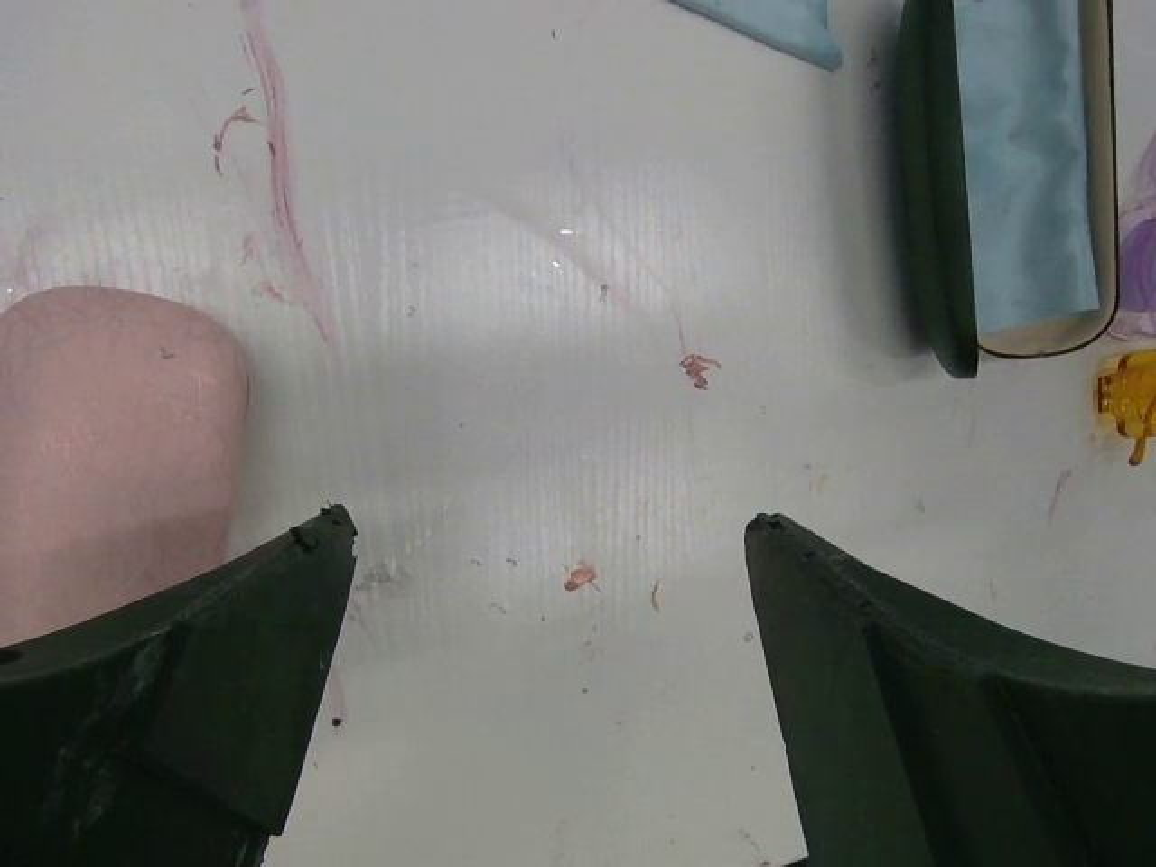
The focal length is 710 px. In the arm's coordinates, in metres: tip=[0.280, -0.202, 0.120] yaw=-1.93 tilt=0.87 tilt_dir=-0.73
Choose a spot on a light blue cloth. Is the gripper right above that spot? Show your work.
Light blue cloth: at (1021, 71)
Going straight down, the gripper lands at: (445, 473)
Error right in the picture ≈ 0.238 m
Error up in the picture ≈ 0.162 m
Picture right, in the arm's axes = (cos(yaw), sin(yaw)) = (cos(-1.93), sin(-1.93)) = (-0.352, -0.936)
Picture up, in the arm's axes = (-sin(yaw), cos(yaw)) = (0.936, -0.352)
Move = error right · picture right + error up · picture up = 0.238 · (-0.352, -0.936) + 0.162 · (0.936, -0.352) = (0.068, -0.280) m
Goal = tip + move = (0.280, -0.202) + (0.068, -0.280) = (0.348, -0.482) m
Distance to move = √(0.068² + (-0.280)²) = 0.288 m
Lined up (within 0.02 m)? 0.288 ≥ 0.02, so no
